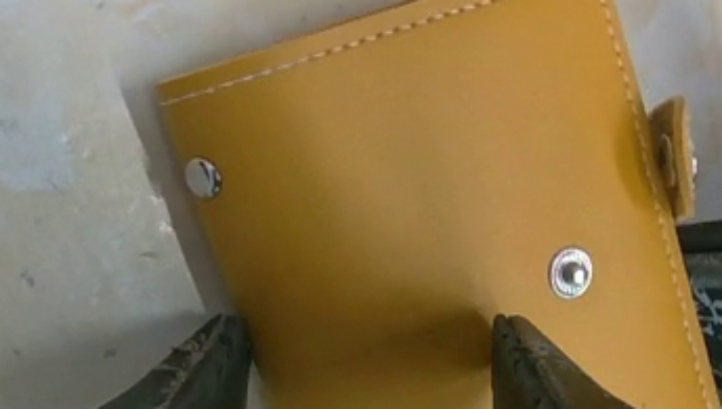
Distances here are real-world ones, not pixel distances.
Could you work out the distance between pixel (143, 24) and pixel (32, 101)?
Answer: 2.2 cm
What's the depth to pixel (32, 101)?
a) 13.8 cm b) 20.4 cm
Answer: a
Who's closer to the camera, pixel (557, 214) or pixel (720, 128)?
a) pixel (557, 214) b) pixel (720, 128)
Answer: a
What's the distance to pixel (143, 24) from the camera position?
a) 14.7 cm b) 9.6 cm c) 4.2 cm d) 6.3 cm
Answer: a
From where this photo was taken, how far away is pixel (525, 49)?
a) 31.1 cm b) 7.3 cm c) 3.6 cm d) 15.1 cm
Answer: d
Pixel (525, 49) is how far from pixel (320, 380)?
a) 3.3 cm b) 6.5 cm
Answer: b
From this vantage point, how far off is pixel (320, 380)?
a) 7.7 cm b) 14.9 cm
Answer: b
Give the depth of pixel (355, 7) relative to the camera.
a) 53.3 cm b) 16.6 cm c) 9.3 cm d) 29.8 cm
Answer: b
